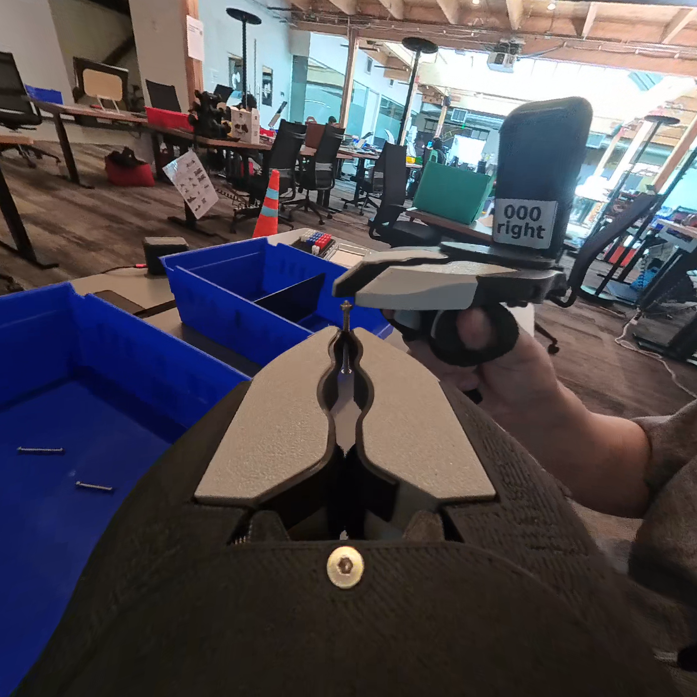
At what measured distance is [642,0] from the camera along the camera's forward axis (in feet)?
9.26

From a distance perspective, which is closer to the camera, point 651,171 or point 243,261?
point 243,261

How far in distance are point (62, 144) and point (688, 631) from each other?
5049 mm

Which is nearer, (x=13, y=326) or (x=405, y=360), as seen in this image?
(x=405, y=360)

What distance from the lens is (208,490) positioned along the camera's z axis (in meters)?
0.06

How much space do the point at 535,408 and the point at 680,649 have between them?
0.625 ft

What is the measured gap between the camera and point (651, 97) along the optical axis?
16.576 feet

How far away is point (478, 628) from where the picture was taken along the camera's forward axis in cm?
4.2

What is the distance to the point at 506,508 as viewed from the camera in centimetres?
6.1

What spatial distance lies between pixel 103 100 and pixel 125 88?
29.5cm

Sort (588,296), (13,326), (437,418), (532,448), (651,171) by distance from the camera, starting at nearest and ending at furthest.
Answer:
1. (437,418)
2. (532,448)
3. (13,326)
4. (588,296)
5. (651,171)

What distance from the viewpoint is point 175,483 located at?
0.07m

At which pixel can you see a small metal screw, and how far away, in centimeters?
(345, 316), 14.1 centimeters

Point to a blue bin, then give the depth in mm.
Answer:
(110, 336), 329 mm

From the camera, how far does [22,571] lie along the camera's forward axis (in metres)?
0.21

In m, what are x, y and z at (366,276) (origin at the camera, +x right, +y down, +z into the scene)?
(0.009, -0.034, 0.148)

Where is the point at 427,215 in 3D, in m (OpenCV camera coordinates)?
(0.482, -0.818, 1.917)

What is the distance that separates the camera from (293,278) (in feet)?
1.92

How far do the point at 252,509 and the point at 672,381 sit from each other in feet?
10.38
